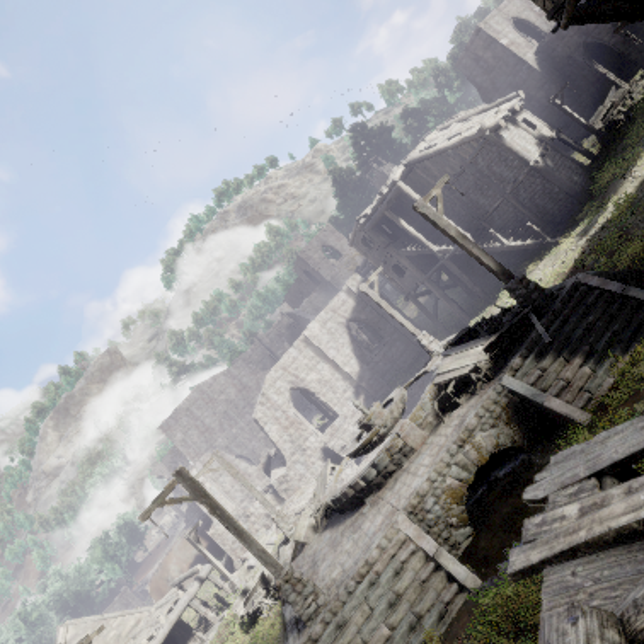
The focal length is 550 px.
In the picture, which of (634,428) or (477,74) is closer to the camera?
(634,428)

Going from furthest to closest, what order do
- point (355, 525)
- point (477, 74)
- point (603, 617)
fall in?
1. point (477, 74)
2. point (355, 525)
3. point (603, 617)

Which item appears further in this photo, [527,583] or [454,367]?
[454,367]

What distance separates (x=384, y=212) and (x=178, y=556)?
3295cm

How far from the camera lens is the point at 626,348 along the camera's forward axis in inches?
534

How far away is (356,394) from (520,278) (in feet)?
84.5

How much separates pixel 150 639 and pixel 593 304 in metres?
29.9

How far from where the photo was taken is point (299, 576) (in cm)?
1384

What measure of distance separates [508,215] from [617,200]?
9.28 m

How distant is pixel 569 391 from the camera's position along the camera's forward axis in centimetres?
1351

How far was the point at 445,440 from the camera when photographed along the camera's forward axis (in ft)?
49.7

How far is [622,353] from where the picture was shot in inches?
532

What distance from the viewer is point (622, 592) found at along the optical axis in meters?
4.22

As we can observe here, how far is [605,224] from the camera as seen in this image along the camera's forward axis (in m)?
24.0

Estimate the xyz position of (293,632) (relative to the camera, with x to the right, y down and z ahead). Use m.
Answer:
(-0.71, 7.36, 14.03)

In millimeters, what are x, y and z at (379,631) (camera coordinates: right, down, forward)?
(1190, 6487, 12520)

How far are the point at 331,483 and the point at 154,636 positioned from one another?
1678 centimetres

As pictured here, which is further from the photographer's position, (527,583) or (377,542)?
(377,542)

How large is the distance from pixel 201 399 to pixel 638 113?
46.0 metres

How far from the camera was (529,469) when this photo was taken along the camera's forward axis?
1372 cm

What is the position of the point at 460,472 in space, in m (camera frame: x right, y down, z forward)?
(3.36, 3.57, 13.94)

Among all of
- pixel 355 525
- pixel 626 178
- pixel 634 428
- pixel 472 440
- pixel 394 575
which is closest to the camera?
pixel 634 428

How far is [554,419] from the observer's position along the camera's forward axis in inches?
545
